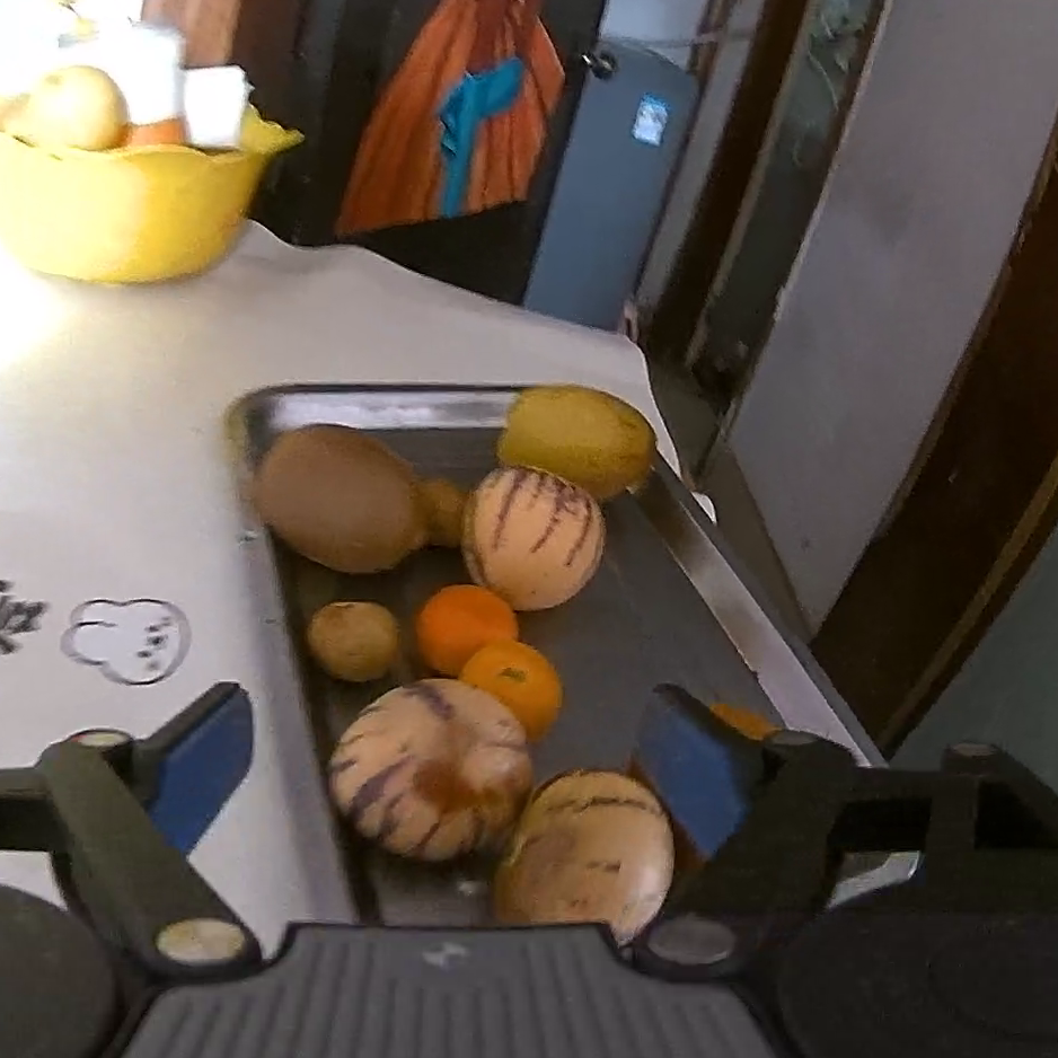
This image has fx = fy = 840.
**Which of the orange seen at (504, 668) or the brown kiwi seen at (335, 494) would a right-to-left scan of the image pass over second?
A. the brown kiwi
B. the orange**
A. the brown kiwi

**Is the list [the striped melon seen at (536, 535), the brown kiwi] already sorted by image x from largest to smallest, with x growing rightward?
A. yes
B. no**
A. yes

